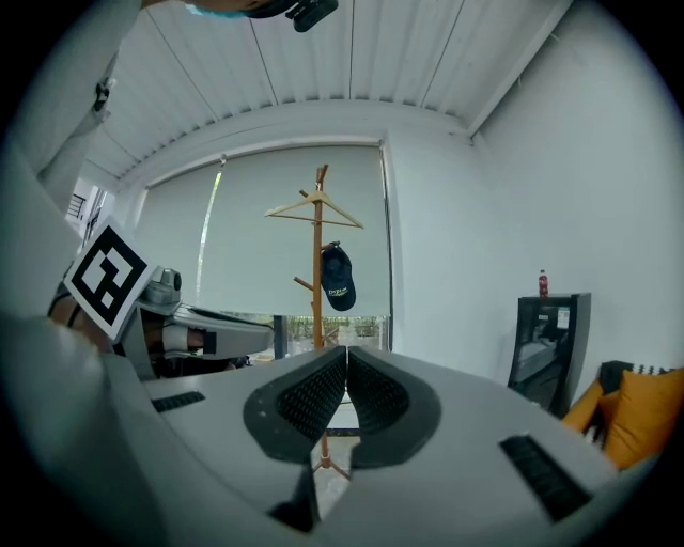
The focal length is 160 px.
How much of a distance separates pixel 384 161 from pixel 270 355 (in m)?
2.089

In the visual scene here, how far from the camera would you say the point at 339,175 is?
4.518 feet

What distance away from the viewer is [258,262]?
1.260 metres

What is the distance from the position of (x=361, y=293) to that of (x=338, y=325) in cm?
37.5

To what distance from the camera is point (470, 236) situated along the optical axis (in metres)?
1.065

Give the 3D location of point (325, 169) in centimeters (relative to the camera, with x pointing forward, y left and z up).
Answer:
(66.0, 8.8, 44.8)

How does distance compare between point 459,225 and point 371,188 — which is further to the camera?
point 371,188

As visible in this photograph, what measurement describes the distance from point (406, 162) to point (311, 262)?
114.3cm

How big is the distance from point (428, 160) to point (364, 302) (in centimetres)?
133.7

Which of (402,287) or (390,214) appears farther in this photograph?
(390,214)

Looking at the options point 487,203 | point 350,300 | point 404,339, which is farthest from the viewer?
point 487,203

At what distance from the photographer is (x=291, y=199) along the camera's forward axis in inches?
52.89

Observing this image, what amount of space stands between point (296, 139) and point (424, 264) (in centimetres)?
171.1

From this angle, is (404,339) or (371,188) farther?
(371,188)

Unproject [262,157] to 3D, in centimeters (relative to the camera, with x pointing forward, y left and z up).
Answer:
(142.4, 88.6, 119.3)

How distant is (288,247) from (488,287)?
1.645 m

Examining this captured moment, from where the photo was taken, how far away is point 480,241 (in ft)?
3.474

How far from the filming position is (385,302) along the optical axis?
1216 mm

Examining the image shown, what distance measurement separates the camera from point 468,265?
3.391ft

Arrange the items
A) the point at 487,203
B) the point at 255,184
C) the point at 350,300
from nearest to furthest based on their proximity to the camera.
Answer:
the point at 350,300 → the point at 487,203 → the point at 255,184

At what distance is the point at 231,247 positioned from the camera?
1285 mm

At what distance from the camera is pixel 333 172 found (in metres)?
1.384

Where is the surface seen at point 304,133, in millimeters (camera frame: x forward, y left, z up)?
(1325, 413, 1373)
